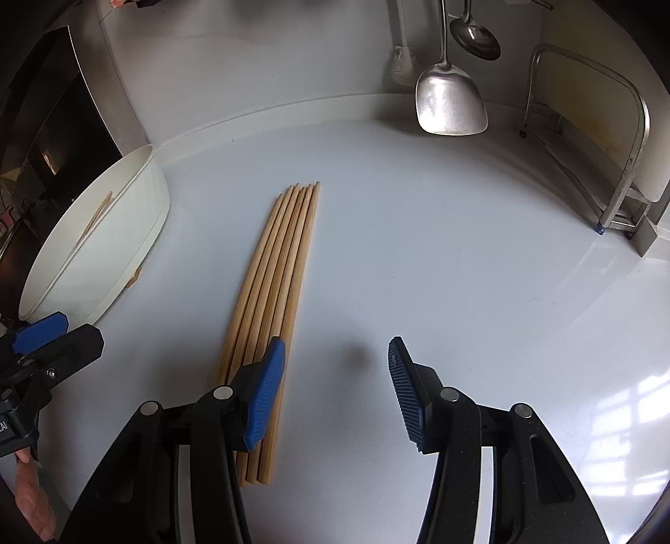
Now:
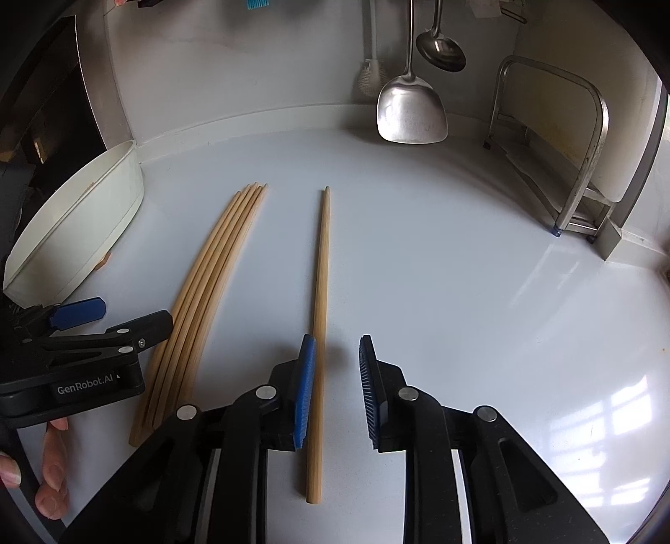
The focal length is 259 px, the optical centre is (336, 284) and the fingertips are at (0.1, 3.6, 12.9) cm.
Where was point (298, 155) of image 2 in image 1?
[338, 150]
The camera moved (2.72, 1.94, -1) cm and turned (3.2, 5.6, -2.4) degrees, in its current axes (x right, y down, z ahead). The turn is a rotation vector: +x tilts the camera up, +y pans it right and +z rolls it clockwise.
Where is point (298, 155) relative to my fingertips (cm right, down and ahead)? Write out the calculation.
In image 1: (338, 150)
Lens distortion: too large to triangulate
Estimated depth ~ 29.4 cm
Right of the camera ~ -4.7 cm
Down from the camera ~ -16.2 cm
From the fingertips = (right, down, depth) - fingertips = (-4.7, -16.2, 29.4) - (0.1, 3.6, 12.9) = (-4.8, -19.8, 16.5) cm
Between the fingers? no
